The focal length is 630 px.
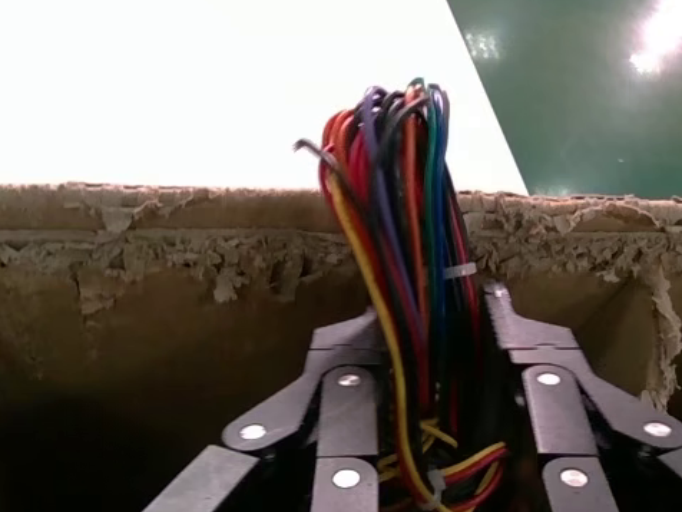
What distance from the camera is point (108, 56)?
1.870 ft

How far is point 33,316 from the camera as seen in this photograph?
15.5cm

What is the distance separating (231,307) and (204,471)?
7.7 cm

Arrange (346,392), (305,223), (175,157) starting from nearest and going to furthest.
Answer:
(346,392) < (305,223) < (175,157)

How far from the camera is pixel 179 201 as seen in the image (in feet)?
0.47

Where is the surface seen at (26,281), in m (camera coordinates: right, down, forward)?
(-0.071, 0.006, 0.147)

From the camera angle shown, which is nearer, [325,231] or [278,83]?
[325,231]

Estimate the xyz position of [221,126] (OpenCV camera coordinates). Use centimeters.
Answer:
(-10.0, -10.8, 54.7)

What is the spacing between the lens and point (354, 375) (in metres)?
0.12

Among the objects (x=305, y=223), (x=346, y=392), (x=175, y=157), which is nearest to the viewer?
(x=346, y=392)

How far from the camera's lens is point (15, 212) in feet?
0.45

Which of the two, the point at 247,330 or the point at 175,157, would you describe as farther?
the point at 175,157

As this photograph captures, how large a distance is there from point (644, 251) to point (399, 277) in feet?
0.31

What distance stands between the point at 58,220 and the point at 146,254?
20 mm

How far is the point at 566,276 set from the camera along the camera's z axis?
0.18 m

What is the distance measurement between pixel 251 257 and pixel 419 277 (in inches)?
1.76

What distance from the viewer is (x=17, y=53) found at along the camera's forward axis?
0.55 metres

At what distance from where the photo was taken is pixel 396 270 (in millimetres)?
128

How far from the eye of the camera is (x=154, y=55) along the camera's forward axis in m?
0.58

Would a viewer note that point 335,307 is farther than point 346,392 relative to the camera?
Yes

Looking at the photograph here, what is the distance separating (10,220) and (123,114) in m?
0.42

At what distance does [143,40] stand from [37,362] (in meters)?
0.49

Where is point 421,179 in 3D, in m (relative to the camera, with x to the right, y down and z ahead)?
(0.017, -0.016, 0.131)
